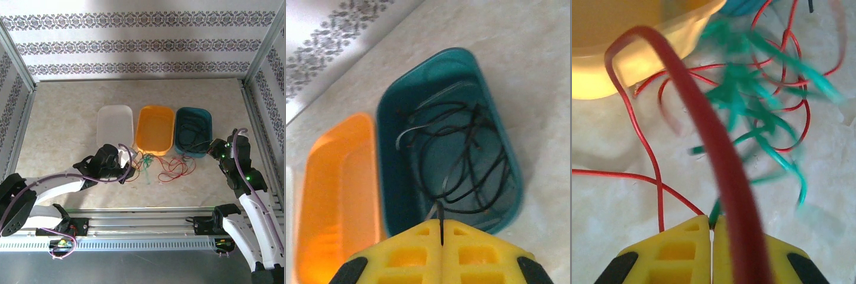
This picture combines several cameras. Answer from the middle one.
- which one closer to camera, the spot at pixel (547,242) or the spot at pixel (320,178)?
= spot at pixel (547,242)
- Can you tell how much farther the camera is from the spot at pixel (361,99) than from the spot at pixel (487,146) (mm)?
= 213
- Distance of the spot at pixel (391,239) from the lens (mm)?
= 74
- Straight-line distance, the spot at pixel (361,99) to the spot at pixel (391,239) (mm)?
= 472
- Distance of the spot at pixel (479,35) from the lens (mm)?
= 380
- Need depth of the spot at pixel (515,203) from the camera. Use mm.
= 195
- In three-dimensional space, how far apart are the spot at pixel (547,242) and the spot at pixel (320,178) (mm)?
= 363
